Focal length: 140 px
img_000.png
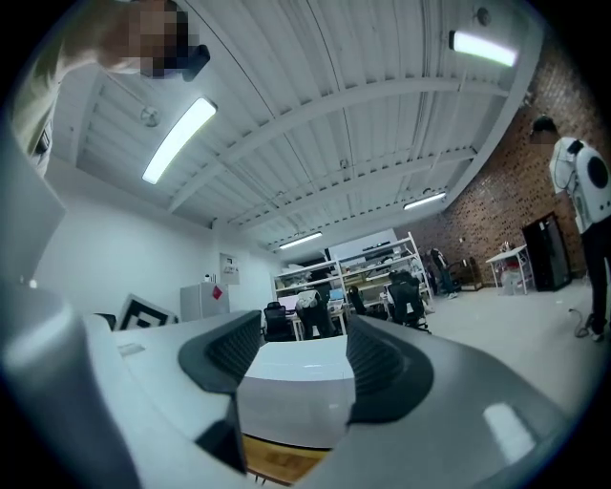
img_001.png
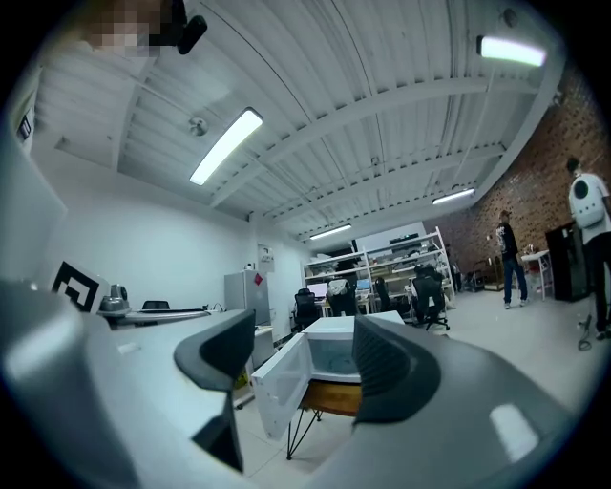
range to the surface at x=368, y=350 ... 7.5 centimeters
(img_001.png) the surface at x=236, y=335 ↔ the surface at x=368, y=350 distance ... 8.4 centimeters
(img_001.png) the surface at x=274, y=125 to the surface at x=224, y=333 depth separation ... 164.2 centimeters
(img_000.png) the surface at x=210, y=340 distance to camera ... 4.9 centimeters
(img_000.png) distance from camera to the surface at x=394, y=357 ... 4.7 centimeters
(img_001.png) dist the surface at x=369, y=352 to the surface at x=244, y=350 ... 8.2 centimeters
